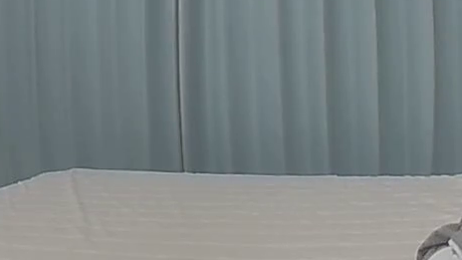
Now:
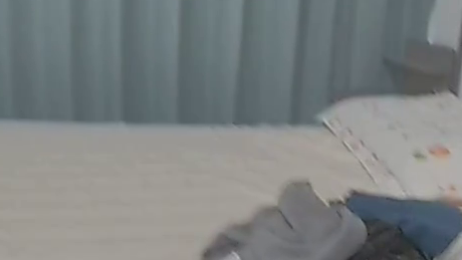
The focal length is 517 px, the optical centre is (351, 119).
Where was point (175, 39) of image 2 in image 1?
[375, 100]
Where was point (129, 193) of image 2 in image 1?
[348, 219]
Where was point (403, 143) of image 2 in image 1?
out of view
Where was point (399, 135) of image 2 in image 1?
out of view
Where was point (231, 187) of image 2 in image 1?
[436, 214]
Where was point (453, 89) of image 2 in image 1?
out of view
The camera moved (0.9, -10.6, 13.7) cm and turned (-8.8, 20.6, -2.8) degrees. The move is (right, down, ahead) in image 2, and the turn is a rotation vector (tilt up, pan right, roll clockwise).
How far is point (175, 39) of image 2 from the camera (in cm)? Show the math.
Match in image 1: (375, 100)
Lens distortion: too large to triangulate
Estimated depth: about 168.6 cm
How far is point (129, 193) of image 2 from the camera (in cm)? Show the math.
Match in image 1: (348, 219)
Lens distortion: too large to triangulate
Estimated depth: about 95.1 cm
